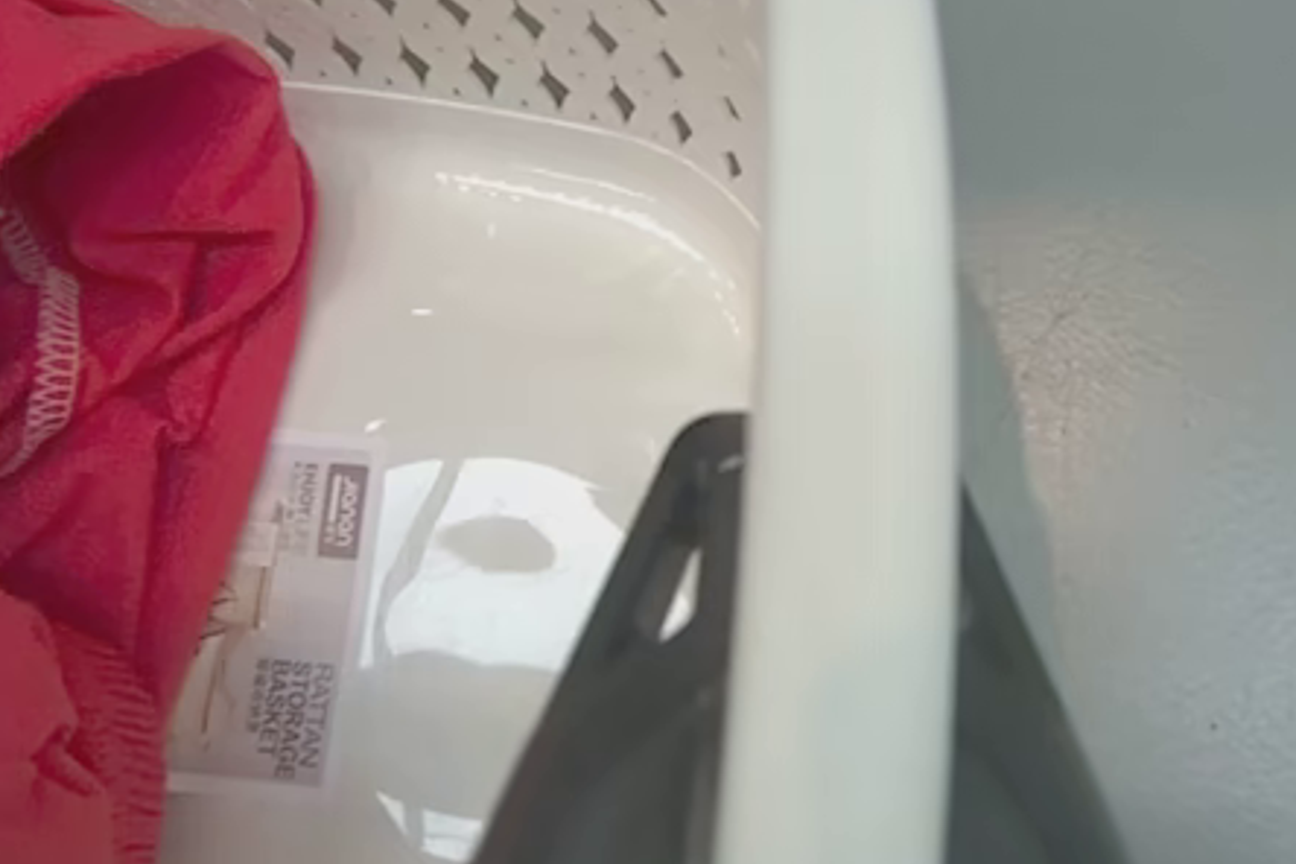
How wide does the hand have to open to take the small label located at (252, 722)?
2.4 centimetres
